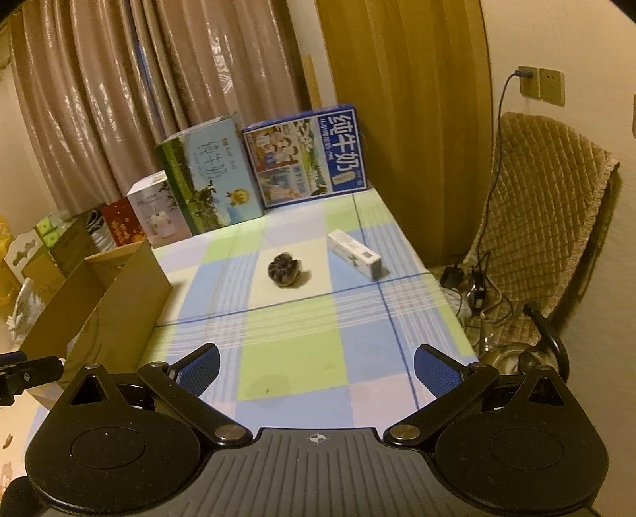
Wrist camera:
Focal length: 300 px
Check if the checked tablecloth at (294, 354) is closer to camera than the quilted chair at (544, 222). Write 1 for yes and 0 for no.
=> 1
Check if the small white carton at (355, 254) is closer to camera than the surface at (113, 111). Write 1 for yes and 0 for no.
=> 1
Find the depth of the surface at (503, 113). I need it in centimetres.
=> 64.3 centimetres
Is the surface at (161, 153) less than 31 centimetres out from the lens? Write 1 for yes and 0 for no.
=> 0
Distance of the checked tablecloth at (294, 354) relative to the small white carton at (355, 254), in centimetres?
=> 19.3 centimetres
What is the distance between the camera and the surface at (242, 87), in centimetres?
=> 130.0 centimetres
